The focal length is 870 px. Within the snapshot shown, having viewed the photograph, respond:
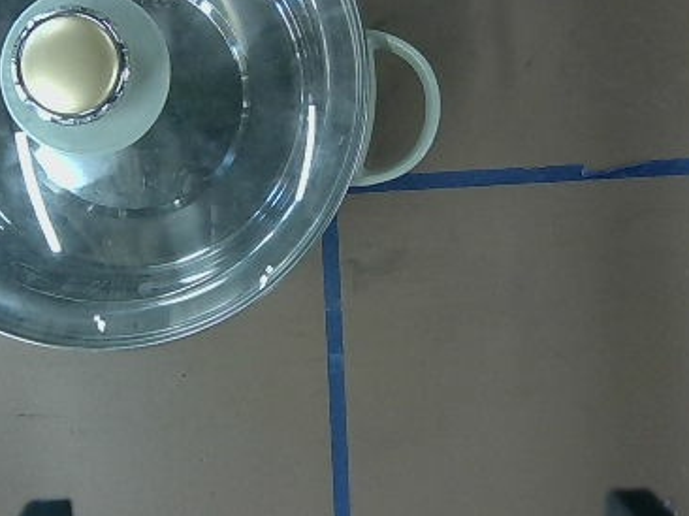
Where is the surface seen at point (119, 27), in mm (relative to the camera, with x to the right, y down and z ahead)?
(-88, -90, 329)

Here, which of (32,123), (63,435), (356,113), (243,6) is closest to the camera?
(32,123)

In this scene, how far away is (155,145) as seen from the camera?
44.2 cm

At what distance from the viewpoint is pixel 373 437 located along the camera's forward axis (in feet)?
1.775

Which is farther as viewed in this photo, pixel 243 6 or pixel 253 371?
pixel 253 371

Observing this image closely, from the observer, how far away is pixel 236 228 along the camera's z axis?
0.428 m

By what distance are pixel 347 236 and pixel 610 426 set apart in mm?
197

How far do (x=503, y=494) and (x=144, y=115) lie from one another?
1.116 ft

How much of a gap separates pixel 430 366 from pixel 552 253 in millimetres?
100

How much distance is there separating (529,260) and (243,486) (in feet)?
0.723

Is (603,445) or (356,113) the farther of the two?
(603,445)

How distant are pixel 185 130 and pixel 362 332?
0.556ft

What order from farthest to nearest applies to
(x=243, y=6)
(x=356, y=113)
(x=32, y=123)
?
(x=243, y=6), (x=356, y=113), (x=32, y=123)

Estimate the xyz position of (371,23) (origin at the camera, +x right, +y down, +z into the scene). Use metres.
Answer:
(0.016, -0.139, 0.510)

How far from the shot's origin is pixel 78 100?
315 mm

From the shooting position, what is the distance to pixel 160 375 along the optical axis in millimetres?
526

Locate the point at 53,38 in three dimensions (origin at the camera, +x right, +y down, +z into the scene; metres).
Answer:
(-0.108, -0.081, 0.310)

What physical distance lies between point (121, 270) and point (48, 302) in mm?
43

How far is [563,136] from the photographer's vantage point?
528 mm

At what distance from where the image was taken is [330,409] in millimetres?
537

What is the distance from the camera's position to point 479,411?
54.4 centimetres

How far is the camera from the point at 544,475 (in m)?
0.552

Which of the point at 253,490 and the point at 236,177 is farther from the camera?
the point at 253,490
